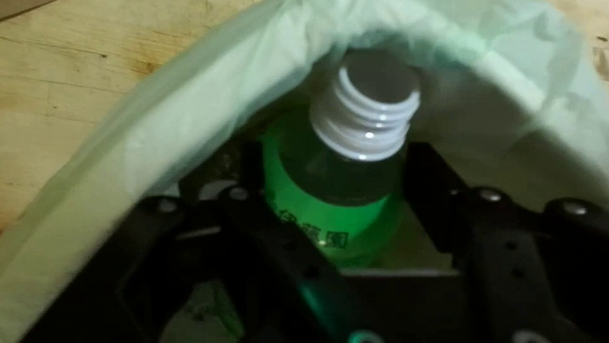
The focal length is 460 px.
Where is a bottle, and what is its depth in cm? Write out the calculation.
Position in the image: (333, 156)
Edges: (263, 142), (403, 166)
Size in the image = √((403 − 263)² + (166 − 142)²) = 142 px
True size ≈ 4.6 cm
Distance from the camera = focal length × true size / size in the image = 460 × 4.6 / 142 = 14.9 cm
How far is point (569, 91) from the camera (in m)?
0.129
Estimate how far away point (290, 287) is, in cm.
8.3
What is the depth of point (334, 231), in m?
0.141
